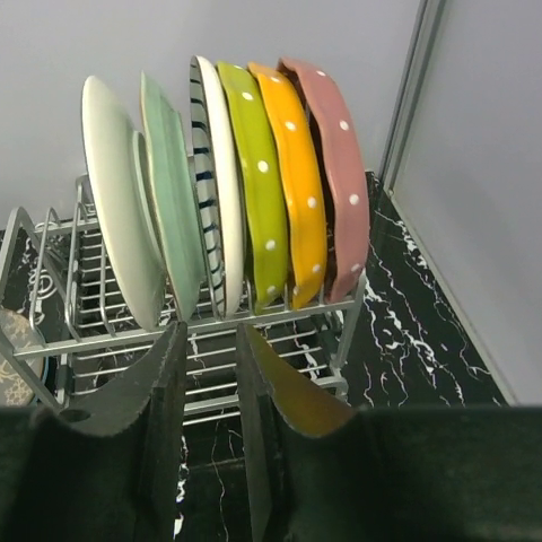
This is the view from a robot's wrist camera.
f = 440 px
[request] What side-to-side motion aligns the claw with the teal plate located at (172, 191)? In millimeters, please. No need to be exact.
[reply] 24 mm left.
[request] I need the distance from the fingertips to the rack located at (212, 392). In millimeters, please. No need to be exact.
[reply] ~414 mm.
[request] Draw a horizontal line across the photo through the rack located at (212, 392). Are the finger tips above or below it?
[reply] Above.
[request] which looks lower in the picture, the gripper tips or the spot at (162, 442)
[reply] The spot at (162, 442).
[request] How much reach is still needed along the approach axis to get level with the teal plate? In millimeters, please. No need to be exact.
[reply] ~134 mm.
